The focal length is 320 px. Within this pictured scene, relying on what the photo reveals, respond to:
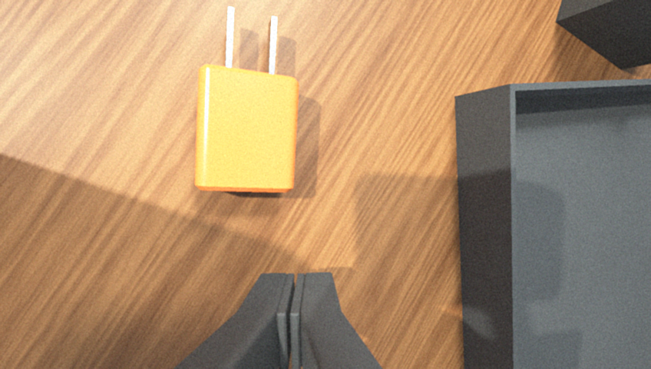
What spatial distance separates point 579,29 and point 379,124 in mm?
117

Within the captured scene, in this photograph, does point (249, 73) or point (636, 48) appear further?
point (636, 48)

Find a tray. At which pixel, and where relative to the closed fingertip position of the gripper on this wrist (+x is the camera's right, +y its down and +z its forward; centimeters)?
(557,224), offset (13.0, -1.6, 5.9)

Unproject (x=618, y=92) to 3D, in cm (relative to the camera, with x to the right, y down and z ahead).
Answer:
(15.8, -5.0, 17.0)

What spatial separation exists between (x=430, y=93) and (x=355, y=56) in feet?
0.121

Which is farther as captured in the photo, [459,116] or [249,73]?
[459,116]

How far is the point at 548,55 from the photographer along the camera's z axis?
0.506ft

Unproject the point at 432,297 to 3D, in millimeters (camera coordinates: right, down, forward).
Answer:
(49, 51, 144)

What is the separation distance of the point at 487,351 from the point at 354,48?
0.459 ft

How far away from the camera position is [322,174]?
0.119 m

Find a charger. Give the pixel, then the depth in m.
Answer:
(246, 124), 0.090 m

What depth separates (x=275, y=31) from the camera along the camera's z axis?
97 millimetres

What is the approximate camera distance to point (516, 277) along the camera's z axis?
0.122 m

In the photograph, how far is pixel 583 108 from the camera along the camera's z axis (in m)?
0.162

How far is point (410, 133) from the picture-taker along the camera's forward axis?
0.131 m

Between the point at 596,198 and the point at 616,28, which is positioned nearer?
the point at 616,28

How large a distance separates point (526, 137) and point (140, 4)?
0.164 m

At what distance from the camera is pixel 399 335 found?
0.139 metres

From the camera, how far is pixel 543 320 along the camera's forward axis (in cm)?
16.7
